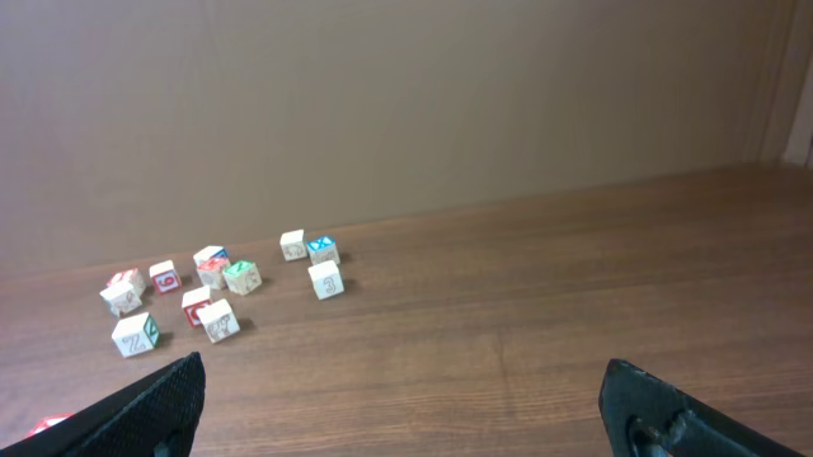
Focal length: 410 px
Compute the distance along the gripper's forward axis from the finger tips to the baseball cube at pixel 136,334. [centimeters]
26.5 cm
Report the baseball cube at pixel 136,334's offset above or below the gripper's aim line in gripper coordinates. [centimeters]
20.5 cm down
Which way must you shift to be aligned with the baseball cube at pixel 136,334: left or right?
left
